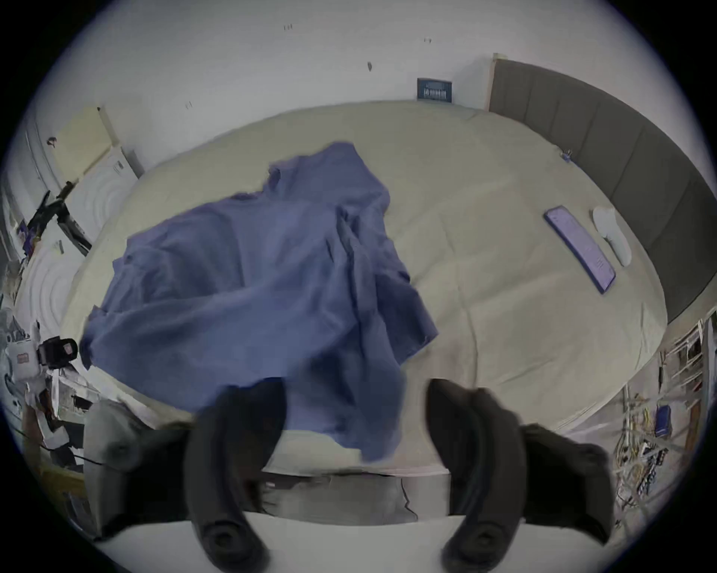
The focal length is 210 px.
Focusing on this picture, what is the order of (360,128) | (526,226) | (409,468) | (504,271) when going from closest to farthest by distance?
(409,468)
(504,271)
(526,226)
(360,128)

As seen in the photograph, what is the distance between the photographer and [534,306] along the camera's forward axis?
0.180 m

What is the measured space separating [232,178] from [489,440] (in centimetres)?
54.9

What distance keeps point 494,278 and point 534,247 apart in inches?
3.90

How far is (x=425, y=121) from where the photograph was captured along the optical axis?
46.7 cm

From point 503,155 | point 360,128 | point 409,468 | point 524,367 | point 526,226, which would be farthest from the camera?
point 360,128

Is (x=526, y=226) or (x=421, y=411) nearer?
(x=421, y=411)

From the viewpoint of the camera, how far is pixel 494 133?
0.411 m

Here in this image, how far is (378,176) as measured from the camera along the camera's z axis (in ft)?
1.016

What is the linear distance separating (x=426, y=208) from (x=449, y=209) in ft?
0.108

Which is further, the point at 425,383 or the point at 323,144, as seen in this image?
the point at 323,144

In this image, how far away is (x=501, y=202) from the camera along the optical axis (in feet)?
0.857

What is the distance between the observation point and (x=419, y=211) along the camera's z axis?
260mm

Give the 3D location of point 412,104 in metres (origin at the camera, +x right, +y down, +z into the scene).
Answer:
(0.221, -0.747, 0.637)

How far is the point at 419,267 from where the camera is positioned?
0.712ft

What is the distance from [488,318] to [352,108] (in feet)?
2.786

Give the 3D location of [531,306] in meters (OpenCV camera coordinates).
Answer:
(0.188, 0.021, 0.181)

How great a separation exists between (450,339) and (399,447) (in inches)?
4.13

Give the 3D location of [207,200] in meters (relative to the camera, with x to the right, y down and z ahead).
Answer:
(-0.311, -0.177, 0.342)

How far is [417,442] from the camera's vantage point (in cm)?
13.9

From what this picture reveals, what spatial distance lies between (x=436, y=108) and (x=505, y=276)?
30.65 inches

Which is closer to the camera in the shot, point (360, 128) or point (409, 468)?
point (409, 468)

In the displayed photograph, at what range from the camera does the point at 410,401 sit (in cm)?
15.6
